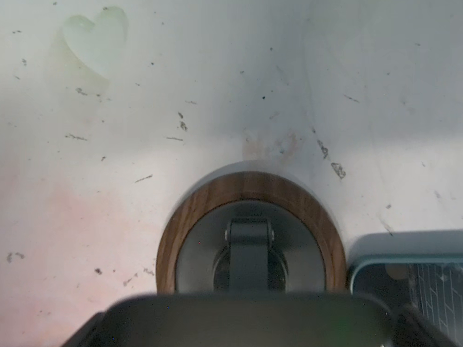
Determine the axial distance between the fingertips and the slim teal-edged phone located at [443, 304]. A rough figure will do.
4 cm
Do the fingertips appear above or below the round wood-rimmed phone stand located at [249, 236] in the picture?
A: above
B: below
B: below
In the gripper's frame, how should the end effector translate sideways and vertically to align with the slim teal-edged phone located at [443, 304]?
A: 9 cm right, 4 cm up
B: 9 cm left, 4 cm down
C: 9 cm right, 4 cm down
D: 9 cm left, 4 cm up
C: 9 cm right, 4 cm down
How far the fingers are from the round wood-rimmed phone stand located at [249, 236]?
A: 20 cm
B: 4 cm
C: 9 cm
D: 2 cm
B: 4 cm
